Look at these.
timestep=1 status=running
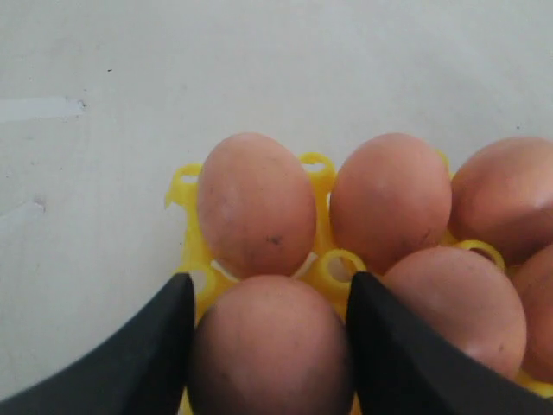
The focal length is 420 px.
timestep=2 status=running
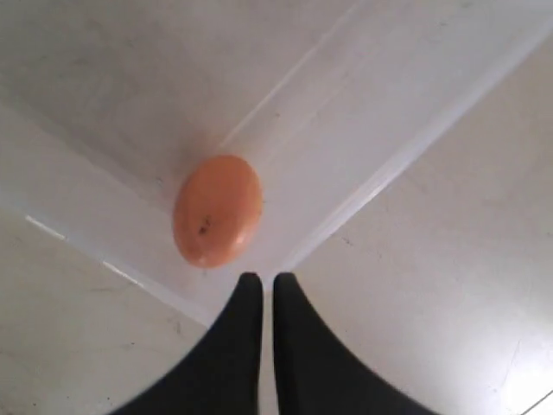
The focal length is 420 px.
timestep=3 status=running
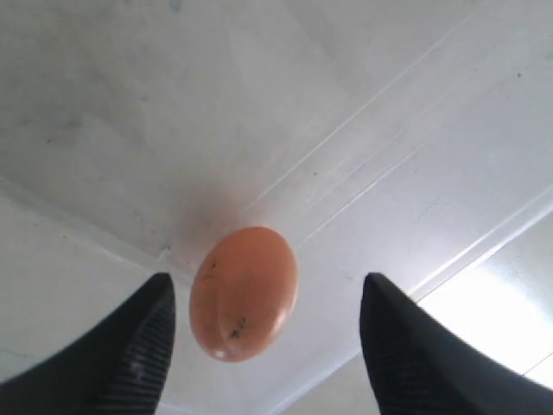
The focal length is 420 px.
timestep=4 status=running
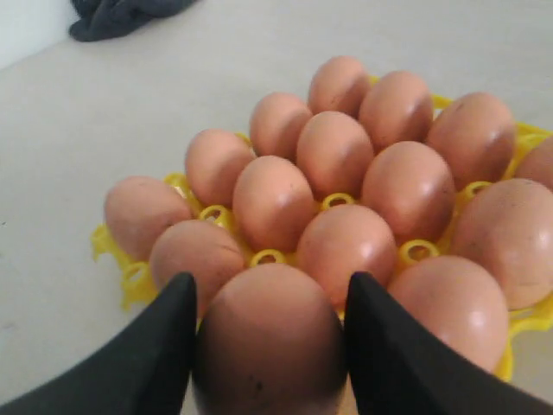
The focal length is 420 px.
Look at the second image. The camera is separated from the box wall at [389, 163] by 25.7 cm.
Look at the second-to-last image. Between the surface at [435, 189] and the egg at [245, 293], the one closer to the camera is the egg at [245, 293].
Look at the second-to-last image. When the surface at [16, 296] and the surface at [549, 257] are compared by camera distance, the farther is the surface at [549, 257].
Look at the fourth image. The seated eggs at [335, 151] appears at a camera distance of 22.1 cm.
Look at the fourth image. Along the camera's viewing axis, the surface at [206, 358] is 10.4 cm out.
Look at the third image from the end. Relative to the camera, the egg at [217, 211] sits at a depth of 19.7 cm.
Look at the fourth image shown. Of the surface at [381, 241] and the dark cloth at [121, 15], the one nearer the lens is the surface at [381, 241].
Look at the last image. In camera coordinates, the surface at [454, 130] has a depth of 21.2 cm.
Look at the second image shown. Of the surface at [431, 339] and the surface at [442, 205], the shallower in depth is the surface at [442, 205].
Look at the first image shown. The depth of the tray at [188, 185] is 17.1 cm.
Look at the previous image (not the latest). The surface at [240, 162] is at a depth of 17.3 cm.
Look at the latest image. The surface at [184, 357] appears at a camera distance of 10.4 cm.
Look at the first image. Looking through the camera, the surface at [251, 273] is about 13.8 cm away.
